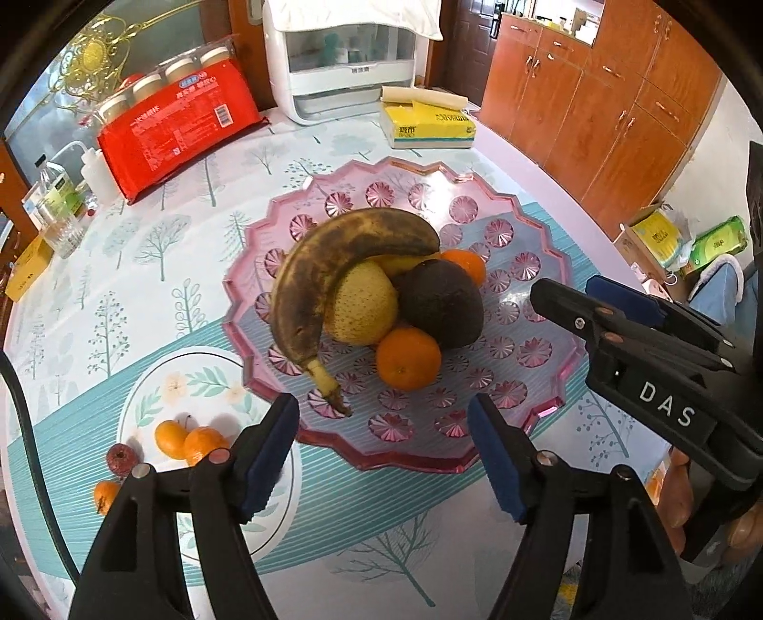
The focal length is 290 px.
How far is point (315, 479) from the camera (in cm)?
19.7
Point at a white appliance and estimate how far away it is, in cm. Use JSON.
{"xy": [327, 74], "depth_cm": 33.5}
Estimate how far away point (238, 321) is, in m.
0.179
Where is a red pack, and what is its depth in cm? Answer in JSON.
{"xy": [200, 110], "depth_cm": 32.3}
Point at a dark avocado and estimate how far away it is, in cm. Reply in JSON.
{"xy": [441, 300], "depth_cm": 19.3}
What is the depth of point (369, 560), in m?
0.168
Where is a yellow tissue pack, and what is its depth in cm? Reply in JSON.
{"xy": [417, 126], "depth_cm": 35.7}
